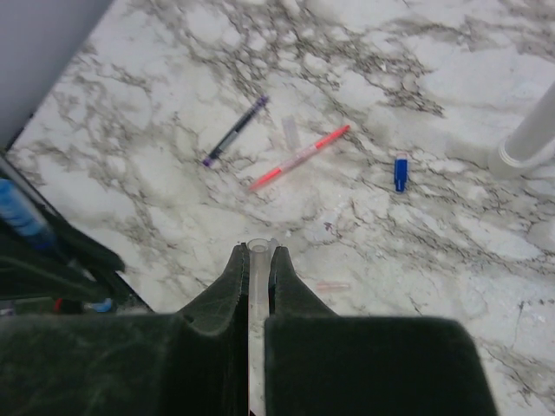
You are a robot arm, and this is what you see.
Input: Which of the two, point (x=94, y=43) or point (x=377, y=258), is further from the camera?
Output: Point (x=94, y=43)
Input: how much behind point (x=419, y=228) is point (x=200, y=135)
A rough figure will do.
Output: About 10cm
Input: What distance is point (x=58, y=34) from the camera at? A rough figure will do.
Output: About 57cm
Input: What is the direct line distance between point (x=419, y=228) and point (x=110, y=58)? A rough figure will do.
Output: About 52cm
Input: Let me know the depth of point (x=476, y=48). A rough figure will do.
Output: About 37cm
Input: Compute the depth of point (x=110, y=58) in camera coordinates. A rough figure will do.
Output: About 53cm
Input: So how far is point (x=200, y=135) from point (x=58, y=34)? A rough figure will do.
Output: About 35cm
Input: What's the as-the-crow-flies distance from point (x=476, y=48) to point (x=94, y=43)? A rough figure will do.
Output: About 56cm
